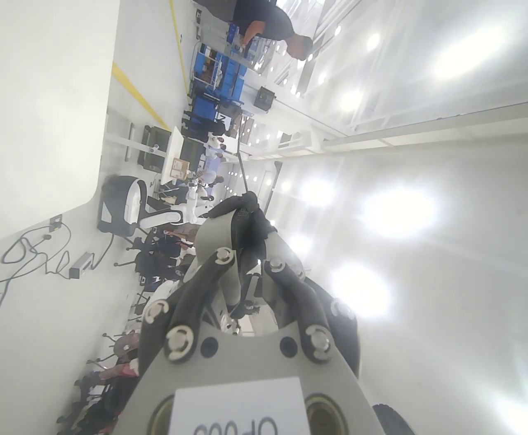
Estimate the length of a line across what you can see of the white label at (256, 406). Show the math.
Actual size: about 3.2 cm
Opposite edges: (173, 406), (304, 406)
Size in the image = 304 - 173 = 131 px
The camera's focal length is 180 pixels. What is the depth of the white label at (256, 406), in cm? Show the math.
Depth = focal length * actual size / size in the image = 180 * 3.2 / 131 = 4.4 cm
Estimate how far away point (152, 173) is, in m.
3.647
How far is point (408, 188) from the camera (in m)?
3.840
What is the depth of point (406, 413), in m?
3.209
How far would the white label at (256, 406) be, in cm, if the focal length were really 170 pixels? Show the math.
Depth = focal length * actual size / size in the image = 170 * 3.2 / 131 = 4.2 cm
